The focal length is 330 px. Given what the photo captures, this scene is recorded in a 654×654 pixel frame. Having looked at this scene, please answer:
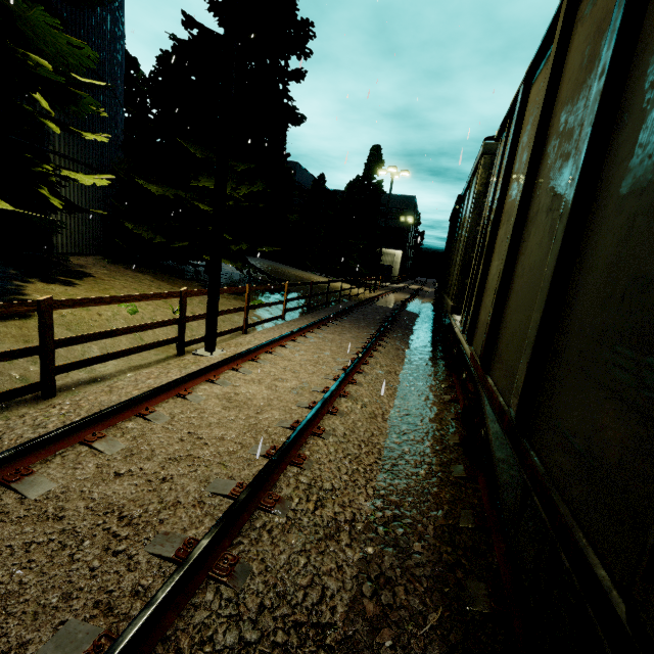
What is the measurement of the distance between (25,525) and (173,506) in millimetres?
1010

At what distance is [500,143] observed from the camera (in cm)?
471

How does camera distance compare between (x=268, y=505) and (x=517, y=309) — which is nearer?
(x=517, y=309)

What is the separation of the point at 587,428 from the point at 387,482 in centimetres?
278

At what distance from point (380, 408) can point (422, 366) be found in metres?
3.05

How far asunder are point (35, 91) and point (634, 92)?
898cm

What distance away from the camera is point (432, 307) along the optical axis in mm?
22812

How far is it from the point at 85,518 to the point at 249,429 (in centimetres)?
185

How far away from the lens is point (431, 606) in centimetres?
227

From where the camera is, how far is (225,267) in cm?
1880

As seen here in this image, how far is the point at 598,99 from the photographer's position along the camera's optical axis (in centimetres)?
144

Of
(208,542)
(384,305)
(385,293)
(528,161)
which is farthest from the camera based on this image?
(385,293)

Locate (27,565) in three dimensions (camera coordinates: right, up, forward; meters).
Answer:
(-1.99, -1.58, 2.17)

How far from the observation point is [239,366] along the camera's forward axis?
613 cm

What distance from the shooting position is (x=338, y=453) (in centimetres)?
395

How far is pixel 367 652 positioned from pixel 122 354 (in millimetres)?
5392

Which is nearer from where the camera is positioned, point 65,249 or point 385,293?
point 65,249

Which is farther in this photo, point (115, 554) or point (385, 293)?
point (385, 293)

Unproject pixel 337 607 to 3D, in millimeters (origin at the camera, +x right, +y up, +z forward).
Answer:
(74, -1935, 2256)

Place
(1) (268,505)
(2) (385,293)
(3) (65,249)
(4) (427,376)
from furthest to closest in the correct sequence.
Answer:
1. (2) (385,293)
2. (3) (65,249)
3. (4) (427,376)
4. (1) (268,505)

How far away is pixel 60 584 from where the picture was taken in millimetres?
2090

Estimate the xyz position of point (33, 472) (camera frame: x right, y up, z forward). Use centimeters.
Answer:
(-261, -129, 290)

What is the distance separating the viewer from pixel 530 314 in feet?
6.64
